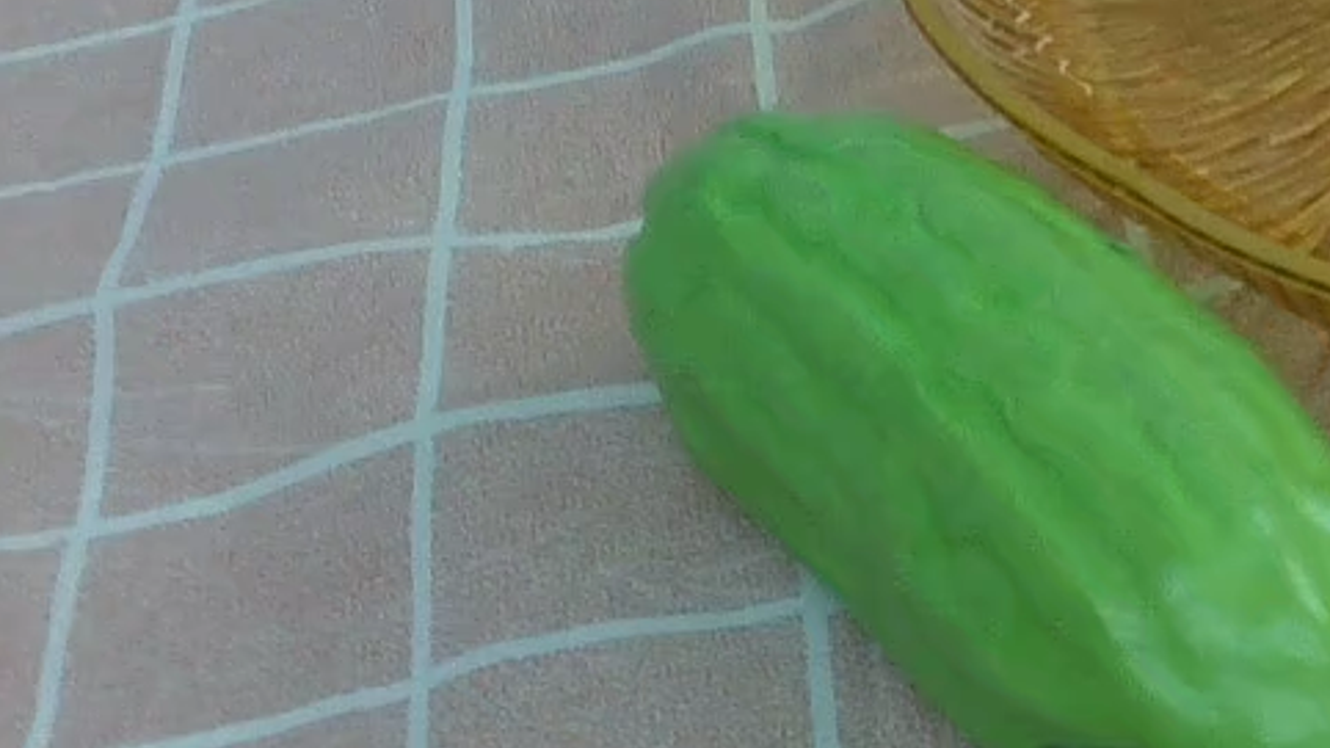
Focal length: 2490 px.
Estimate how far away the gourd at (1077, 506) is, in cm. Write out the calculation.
Actual size ≈ 4.8 cm
Opposite edges: (907, 677), (1241, 343)
Size in pixels = sqrt((1241 - 907)^2 + (677 - 343)^2) = 472 px
Distance = focal length * actual size / size in pixels = 2490 * 4.8 / 472 = 25.3 cm
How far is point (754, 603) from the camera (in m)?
0.284
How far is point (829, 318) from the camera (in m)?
0.254
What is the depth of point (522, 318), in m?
0.326
